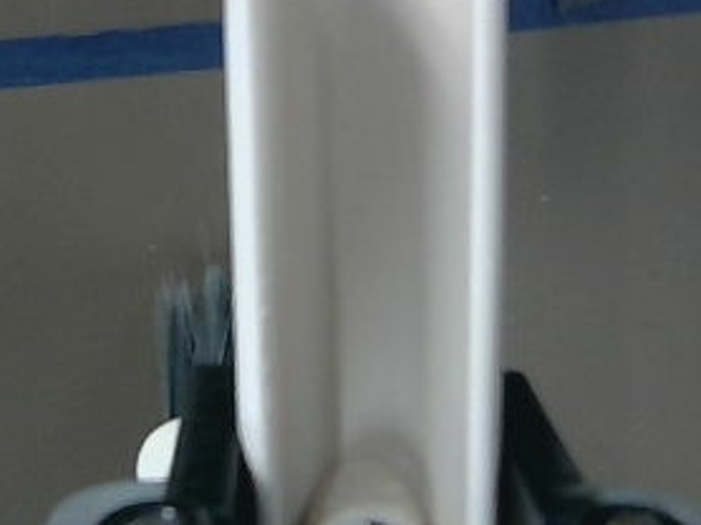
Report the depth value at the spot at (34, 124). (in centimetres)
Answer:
Estimated at 22.6 centimetres.
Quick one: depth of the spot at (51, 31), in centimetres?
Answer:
It's about 21.9 centimetres away.
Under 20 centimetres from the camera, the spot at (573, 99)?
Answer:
no
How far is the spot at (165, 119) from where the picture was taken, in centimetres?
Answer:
That's 22.8 centimetres.
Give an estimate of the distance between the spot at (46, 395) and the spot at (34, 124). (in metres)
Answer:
Approximately 0.060 metres.
